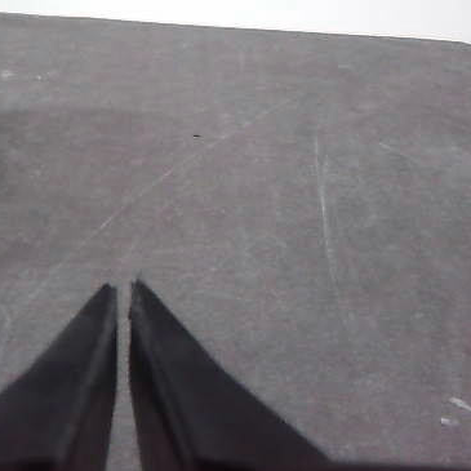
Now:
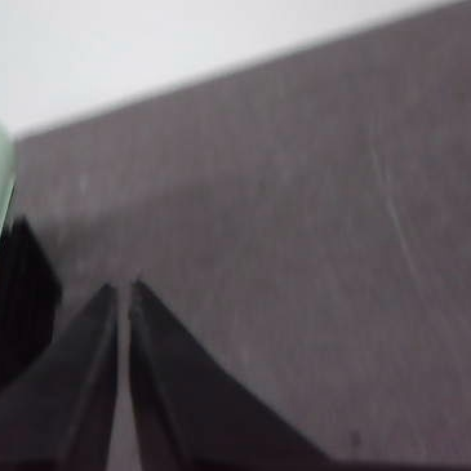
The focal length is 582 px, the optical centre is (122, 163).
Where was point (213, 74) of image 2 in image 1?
[176, 24]
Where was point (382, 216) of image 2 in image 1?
[311, 198]
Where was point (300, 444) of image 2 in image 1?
on the gripper
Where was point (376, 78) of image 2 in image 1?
[336, 79]
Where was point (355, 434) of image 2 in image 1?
hidden
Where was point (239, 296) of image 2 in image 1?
[142, 227]
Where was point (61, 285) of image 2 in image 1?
out of view
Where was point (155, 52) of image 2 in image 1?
out of view
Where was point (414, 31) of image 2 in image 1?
[381, 54]
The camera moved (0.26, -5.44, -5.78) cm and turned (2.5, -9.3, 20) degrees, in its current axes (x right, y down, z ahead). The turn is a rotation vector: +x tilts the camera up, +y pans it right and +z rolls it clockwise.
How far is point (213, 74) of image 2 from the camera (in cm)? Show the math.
Same point in image 1: (176, 24)
Lens distortion: small
Without the rotation = (176, 24) rotated by (-2.5, 9.3, -20) degrees = (223, 21)
Parallax in y = 21 - 74 = -53 px
Pixels from centre = 21 - 163 = -142 px
Depth = (focal length * move down - pixels from centre * move ahead) / parallax = (582 * (-5.44) - (-142) * (-5.78)) / (-53) = (-3166.08 - 820.76) / (-53) = -3986.84 / (-53) = 75.2 cm
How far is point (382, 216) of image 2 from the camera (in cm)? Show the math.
Same point in image 1: (311, 198)
Lens distortion: small
Without the rotation = (311, 198) rotated by (-2.5, 9.3, -20) degrees = (426, 138)
Parallax in y = 138 - 216 = -78 px
Pixels from centre = 138 - 163 = -25 px
Depth = (focal length * move down - pixels from centre * move ahead) / parallax = (582 * (-5.44) - (-25) * (-5.78)) / (-78) = (-3166.08 - 144.5) / (-78) = -3310.58 / (-78) = 42.4 cm
